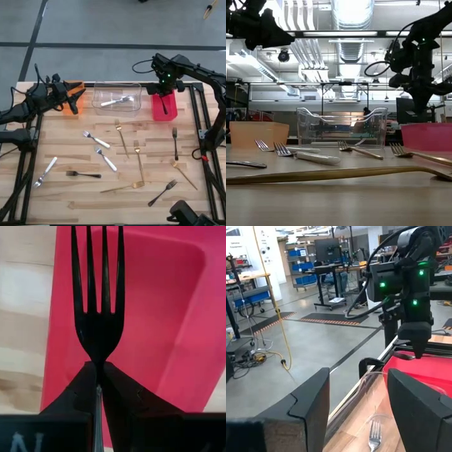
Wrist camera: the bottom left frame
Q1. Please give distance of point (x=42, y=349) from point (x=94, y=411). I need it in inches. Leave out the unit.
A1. 6.9

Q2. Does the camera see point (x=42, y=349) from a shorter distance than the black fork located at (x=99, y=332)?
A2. Nope

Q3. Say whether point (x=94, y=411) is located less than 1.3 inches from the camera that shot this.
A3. Nope

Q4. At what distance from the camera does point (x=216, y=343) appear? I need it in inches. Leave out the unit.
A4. 8.8

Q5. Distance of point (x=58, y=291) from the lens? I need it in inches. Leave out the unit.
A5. 7.8

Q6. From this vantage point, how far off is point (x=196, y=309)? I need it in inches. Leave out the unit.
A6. 8.2

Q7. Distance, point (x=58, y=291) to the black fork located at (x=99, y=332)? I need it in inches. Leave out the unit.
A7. 4.6

